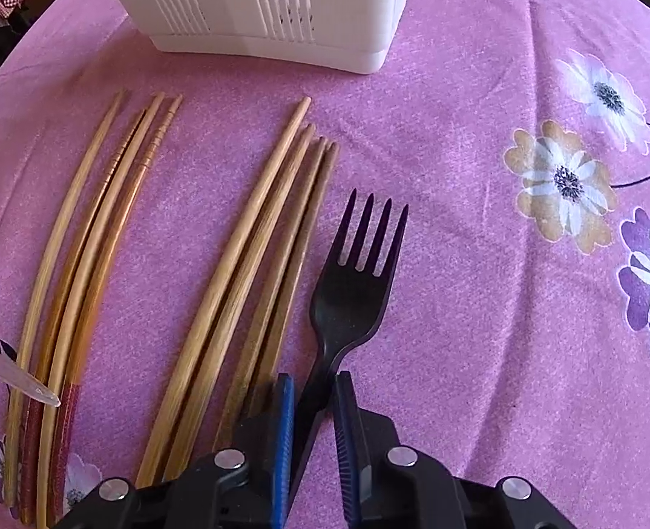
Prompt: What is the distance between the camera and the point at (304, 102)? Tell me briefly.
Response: From the viewpoint of this photo, the point at (304, 102) is 0.153 metres away.

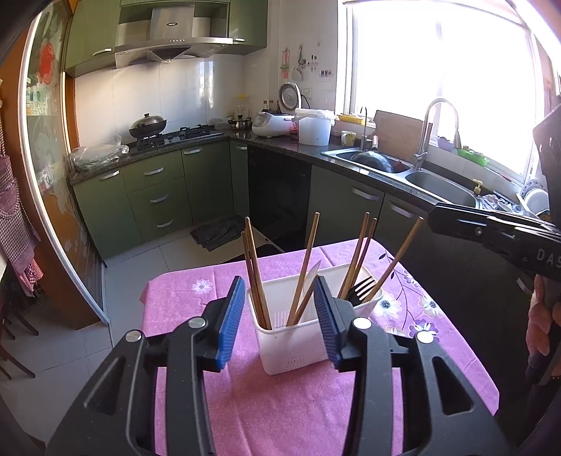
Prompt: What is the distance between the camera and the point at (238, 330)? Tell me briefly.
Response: From the viewpoint of this photo, the point at (238, 330) is 0.336 metres away.

